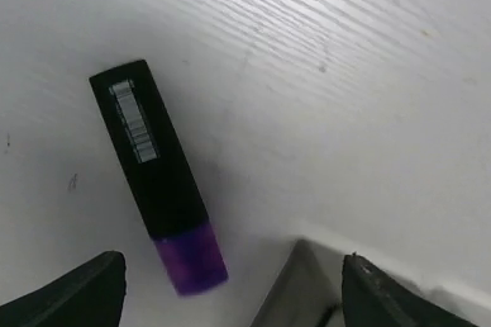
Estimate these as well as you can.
is it lined up with the purple-capped highlighter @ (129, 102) within 0.03 m or not
=> No.
How far ahead of the fingertips is the purple-capped highlighter, measured along the gripper's pointing direction? Report lengths in m. Just the number.
=> 0.074
